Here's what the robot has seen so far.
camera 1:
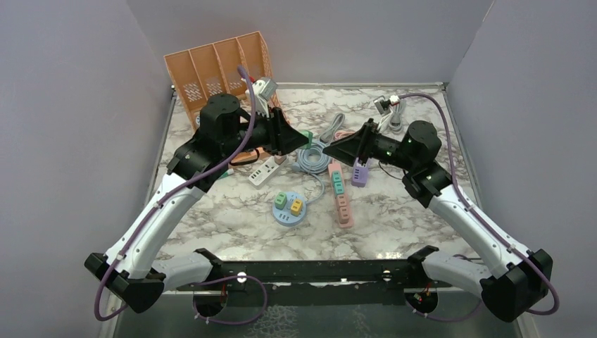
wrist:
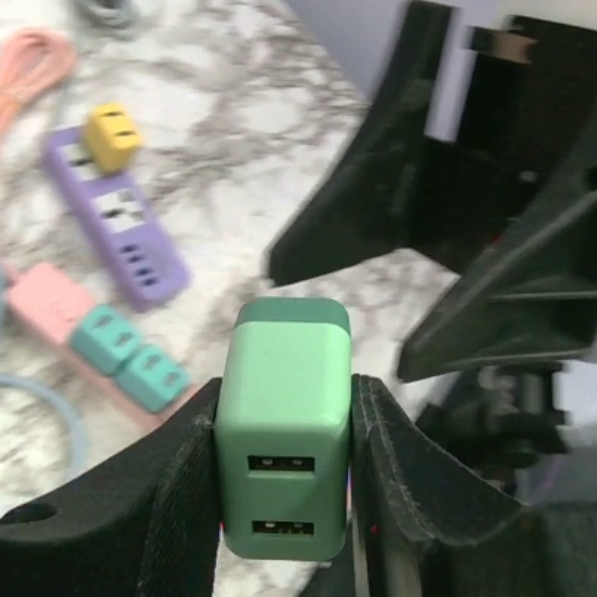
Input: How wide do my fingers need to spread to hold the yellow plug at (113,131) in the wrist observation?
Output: 0.043m
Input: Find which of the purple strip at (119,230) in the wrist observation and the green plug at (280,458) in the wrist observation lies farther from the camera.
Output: The purple strip.
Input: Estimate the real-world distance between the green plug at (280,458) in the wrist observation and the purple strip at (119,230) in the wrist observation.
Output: Straight line: 0.431m.
